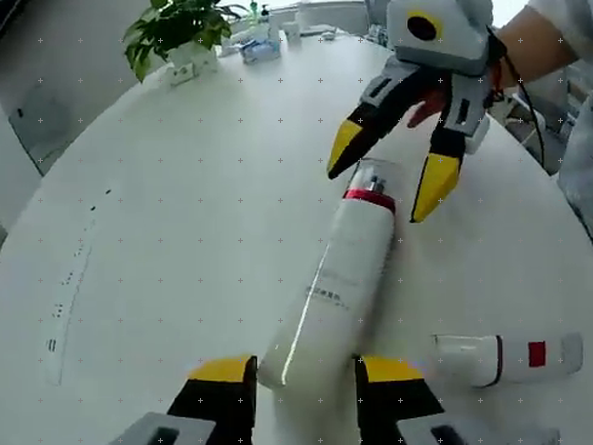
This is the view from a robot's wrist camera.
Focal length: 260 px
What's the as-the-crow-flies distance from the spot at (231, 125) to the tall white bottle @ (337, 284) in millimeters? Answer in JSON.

{"value_mm": 307}

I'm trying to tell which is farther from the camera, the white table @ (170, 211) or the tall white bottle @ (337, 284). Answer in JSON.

{"value": "white table"}

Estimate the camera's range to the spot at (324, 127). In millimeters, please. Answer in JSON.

{"value_mm": 300}

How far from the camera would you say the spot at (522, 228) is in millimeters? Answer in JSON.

{"value_mm": 163}

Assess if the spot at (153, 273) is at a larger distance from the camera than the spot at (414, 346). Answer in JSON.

{"value": true}

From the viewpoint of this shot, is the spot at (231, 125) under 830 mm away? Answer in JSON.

{"value": true}

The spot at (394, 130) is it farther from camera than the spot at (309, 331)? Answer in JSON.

{"value": true}

